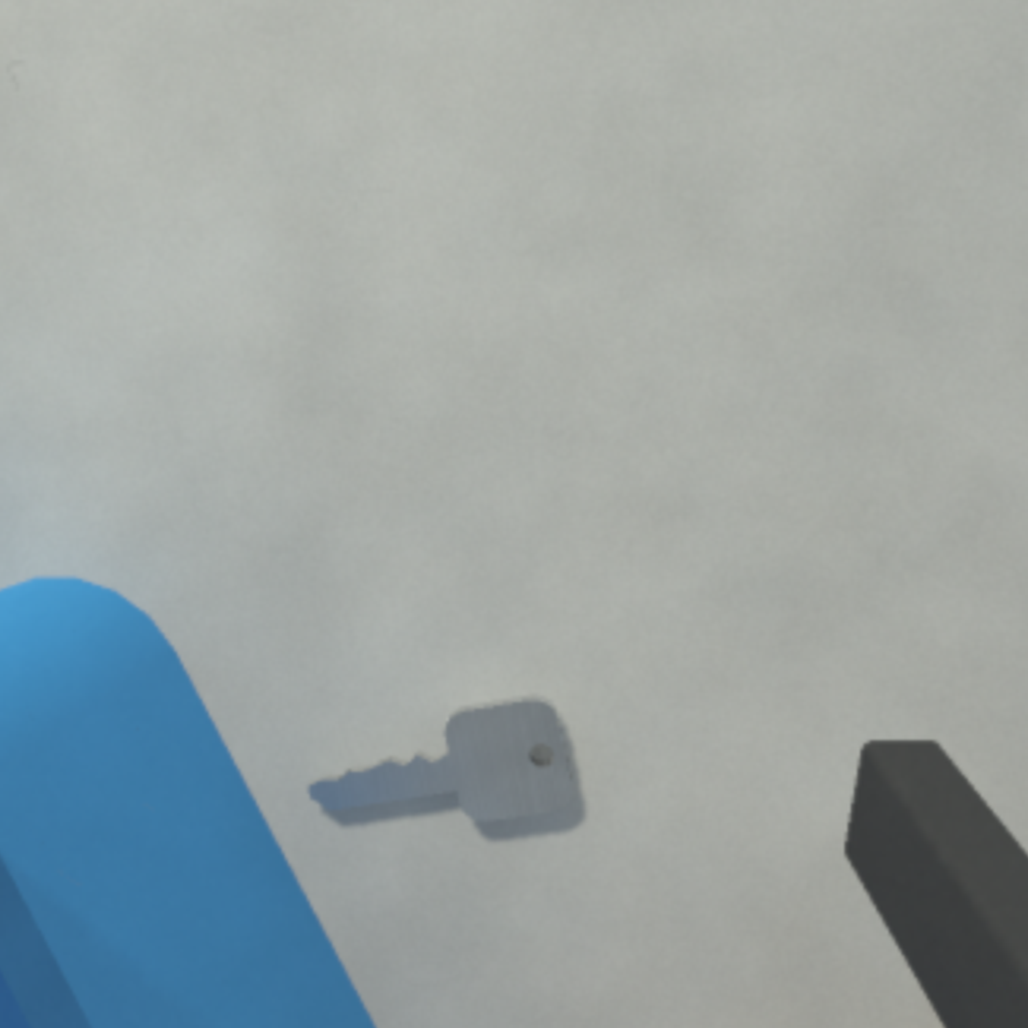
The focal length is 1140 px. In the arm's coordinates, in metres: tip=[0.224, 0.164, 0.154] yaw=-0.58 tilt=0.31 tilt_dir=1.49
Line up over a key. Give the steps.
Key: at (469, 767)
Where the gripper would land: (453, 643)
Gap right in the image ≈ 0.003 m
Gap up in the image ≈ -0.019 m
Image right, in the arm's axes = (cos(yaw), sin(yaw)) = (cos(-0.58), sin(-0.58)) = (0.836, -0.548)
Image up, in the arm's axes = (-sin(yaw), cos(yaw)) = (0.548, 0.836)
Move = gap right * image right + gap up * image up = 0.003 * (0.836, -0.548) + (-0.019) * (0.548, 0.836) = (-0.008, -0.018) m
Goal = tip + move = (0.224, 0.164) + (-0.008, -0.018) = (0.216, 0.146) m
Distance to move = sqrt((-0.008)^2 + (-0.018)^2) = 0.01970 m
Lined up before moving (within 0.02 m)? 0.01970 < 0.02, so yes
